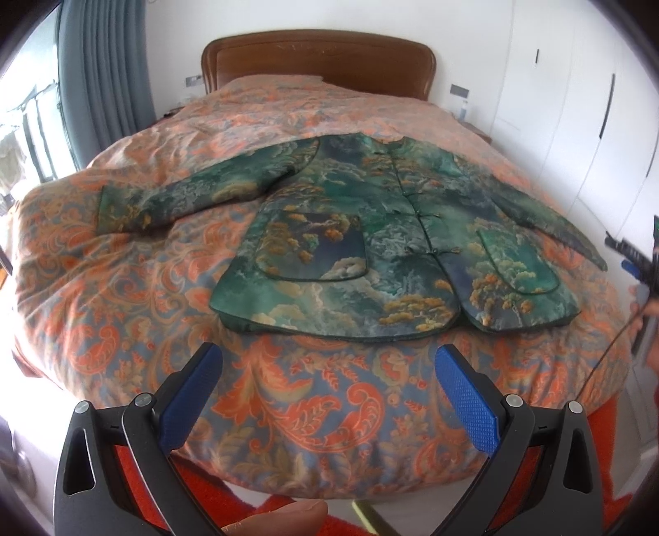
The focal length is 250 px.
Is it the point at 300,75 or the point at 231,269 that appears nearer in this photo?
the point at 231,269

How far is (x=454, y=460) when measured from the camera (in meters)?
0.186

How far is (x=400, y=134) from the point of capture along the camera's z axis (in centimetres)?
78.4

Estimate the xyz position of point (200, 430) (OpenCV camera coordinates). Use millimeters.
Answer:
(-121, 151, 185)

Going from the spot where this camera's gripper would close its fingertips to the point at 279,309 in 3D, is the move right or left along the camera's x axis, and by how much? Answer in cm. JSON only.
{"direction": "left", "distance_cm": 4.8}

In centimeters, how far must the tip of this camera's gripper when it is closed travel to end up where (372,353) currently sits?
12.9

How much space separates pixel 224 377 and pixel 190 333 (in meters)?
0.064

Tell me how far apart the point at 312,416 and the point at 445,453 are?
5.76 inches

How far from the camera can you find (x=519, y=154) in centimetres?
154.0

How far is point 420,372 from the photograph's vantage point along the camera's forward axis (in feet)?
0.746

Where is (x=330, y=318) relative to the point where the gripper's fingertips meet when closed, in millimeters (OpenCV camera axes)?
(4, 11, 116)

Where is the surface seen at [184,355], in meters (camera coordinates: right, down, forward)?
(-0.150, 0.087, 0.226)

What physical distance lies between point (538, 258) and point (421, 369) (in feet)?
1.013

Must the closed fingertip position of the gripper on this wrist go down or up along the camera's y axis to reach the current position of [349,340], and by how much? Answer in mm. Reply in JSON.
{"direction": "down", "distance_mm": 31}

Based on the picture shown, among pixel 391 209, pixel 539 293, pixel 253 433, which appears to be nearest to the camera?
pixel 253 433

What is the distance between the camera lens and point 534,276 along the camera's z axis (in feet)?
0.961

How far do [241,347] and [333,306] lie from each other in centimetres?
11.1

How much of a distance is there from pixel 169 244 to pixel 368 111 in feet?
3.596

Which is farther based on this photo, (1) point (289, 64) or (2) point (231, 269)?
(1) point (289, 64)

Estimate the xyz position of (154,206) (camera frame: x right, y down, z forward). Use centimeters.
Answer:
(-31.5, -11.9, 37.3)

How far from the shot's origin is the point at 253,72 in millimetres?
1393

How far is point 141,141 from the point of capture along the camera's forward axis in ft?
2.082

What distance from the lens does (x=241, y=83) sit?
4.046 feet

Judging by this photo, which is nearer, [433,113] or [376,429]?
[376,429]

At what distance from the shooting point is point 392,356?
0.784 feet

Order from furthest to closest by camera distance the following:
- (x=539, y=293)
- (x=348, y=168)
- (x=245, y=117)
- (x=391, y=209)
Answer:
(x=245, y=117), (x=348, y=168), (x=391, y=209), (x=539, y=293)

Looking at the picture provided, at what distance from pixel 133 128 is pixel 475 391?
8.567ft
